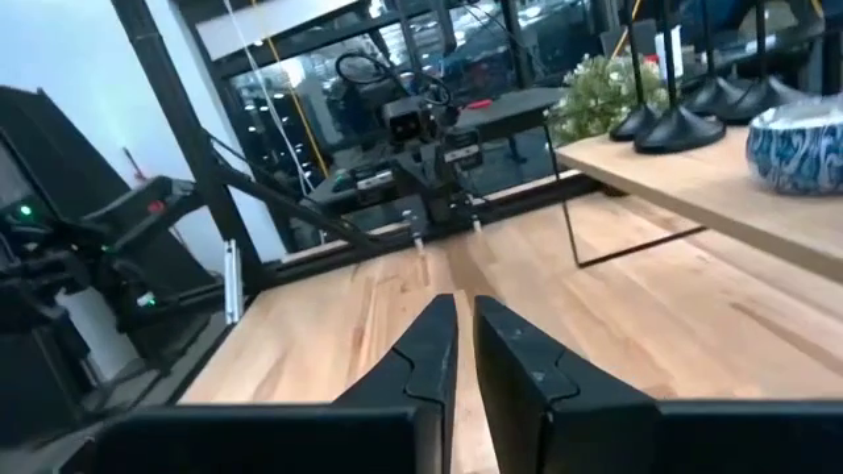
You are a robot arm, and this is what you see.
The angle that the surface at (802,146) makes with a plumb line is 4 degrees.
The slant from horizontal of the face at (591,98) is 57 degrees.
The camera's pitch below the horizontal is 18 degrees.
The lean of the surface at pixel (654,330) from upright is 90 degrees.
